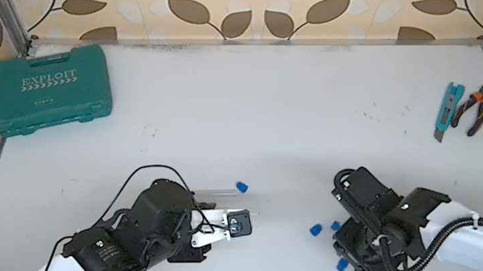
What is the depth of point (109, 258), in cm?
57.6
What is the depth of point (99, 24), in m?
1.24
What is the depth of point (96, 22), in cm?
122.6
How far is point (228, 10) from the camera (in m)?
1.19
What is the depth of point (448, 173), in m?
1.00
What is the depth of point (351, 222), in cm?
80.0
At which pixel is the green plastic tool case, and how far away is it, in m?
(37, 91), 1.074 m
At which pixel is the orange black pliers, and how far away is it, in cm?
(481, 99), 110.5 cm
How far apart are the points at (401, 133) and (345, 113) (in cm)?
12.5
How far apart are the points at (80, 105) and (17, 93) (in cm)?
14.8
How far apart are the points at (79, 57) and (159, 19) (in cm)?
21.4
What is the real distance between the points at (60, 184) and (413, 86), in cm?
79.7
